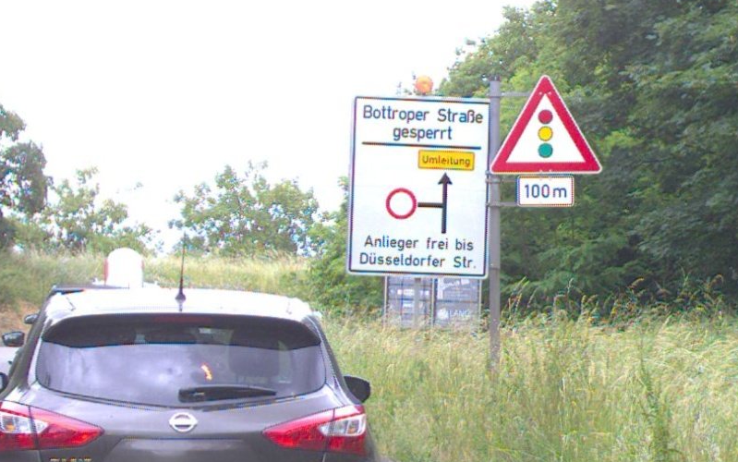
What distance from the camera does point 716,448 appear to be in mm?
14641

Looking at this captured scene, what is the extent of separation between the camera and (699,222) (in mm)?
44435

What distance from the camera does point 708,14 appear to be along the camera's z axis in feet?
158

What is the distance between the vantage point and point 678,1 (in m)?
44.9

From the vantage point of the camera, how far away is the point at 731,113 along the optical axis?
42.7 m

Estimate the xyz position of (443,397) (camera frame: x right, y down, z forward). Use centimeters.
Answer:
(61, 135, 2580)

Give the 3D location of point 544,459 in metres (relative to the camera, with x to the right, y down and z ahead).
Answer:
(1.02, 1.33, 18.43)

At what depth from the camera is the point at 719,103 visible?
44867 millimetres

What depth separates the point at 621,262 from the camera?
46.7 metres

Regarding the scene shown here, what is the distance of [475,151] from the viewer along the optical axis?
35534 mm

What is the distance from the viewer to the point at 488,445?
21.7 meters
